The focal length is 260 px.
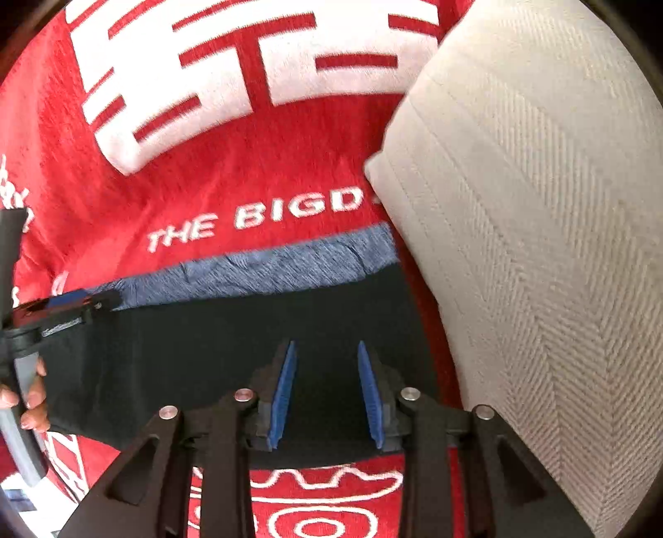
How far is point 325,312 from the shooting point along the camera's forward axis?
0.193m

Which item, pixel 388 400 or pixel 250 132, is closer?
pixel 388 400

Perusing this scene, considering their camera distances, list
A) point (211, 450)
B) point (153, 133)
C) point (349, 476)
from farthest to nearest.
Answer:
point (153, 133) → point (349, 476) → point (211, 450)

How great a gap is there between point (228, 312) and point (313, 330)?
7.3 centimetres

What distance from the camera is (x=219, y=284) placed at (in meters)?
0.214

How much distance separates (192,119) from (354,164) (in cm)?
17.7

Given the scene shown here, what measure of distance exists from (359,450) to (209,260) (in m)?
0.206

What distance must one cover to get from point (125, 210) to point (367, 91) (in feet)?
1.081

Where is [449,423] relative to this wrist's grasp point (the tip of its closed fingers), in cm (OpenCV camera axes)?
(3.5, 0.5, -6.9)

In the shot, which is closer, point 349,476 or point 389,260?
point 349,476

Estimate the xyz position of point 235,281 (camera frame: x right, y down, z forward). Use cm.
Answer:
(-7.8, -0.1, 21.3)

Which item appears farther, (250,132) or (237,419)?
(250,132)

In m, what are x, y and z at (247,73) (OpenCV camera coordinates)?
(-0.070, -0.187, 0.164)

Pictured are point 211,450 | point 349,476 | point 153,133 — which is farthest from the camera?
point 153,133

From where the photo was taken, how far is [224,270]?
219mm

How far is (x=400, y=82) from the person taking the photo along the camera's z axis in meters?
0.189

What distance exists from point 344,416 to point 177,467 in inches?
5.14

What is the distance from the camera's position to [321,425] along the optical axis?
6.22 inches

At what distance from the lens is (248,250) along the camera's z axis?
225 mm

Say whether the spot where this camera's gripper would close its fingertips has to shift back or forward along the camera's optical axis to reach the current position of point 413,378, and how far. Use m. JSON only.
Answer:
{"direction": "forward", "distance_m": 0.032}

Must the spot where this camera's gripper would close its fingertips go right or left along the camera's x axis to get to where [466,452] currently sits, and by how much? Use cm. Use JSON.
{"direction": "right", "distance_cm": 4.0}

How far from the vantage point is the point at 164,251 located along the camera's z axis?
9.32 inches

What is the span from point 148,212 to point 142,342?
0.549 ft

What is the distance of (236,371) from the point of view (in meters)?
0.179

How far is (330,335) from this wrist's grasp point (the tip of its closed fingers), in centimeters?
5.6

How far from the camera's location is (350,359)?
176 mm

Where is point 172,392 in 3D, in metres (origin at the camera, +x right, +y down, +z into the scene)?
(-0.129, 0.092, 0.173)
